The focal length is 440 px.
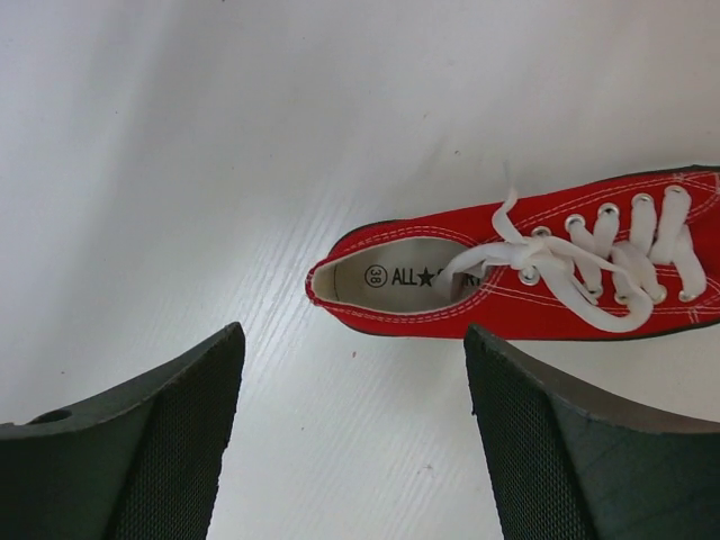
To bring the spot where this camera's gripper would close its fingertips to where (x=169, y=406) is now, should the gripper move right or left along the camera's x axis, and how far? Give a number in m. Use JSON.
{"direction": "left", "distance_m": 0.036}

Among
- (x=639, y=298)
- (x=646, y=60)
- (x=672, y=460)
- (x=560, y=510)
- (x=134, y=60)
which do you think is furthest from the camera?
(x=134, y=60)

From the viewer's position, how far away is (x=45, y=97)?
0.291 metres

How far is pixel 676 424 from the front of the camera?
6.5cm

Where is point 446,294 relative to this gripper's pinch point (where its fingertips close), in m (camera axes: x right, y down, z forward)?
(0.047, -0.009, 0.074)

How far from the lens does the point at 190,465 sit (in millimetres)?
99

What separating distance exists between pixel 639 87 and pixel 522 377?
230mm

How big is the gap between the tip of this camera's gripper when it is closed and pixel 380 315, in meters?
0.057

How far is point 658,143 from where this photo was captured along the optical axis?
0.243m

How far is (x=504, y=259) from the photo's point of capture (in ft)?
0.650

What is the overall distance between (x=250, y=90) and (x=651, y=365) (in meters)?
0.289

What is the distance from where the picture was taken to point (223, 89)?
27.5 centimetres

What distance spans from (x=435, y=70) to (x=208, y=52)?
0.469 feet

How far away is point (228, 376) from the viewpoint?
0.420ft

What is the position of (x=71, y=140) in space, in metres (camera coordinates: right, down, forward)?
(-0.192, -0.088, 0.290)

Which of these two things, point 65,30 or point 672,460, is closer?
point 672,460

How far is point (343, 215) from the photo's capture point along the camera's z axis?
0.268 metres

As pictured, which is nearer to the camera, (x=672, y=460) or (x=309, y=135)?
(x=672, y=460)

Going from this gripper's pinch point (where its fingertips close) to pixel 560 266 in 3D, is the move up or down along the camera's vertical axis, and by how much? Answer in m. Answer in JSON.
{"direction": "up", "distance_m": 0.023}

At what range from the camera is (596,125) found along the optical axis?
0.247 meters

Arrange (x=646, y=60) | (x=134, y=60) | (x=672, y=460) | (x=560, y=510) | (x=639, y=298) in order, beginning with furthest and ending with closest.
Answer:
(x=134, y=60), (x=646, y=60), (x=639, y=298), (x=560, y=510), (x=672, y=460)

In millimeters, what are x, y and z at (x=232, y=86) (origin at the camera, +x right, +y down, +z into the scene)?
(-79, -116, 274)

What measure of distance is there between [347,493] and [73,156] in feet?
0.931

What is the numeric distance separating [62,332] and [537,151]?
328 mm

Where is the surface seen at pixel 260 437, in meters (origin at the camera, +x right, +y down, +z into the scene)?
(-0.063, 0.107, 0.281)

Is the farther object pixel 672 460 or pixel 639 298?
pixel 639 298

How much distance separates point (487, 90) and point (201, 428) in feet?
0.773
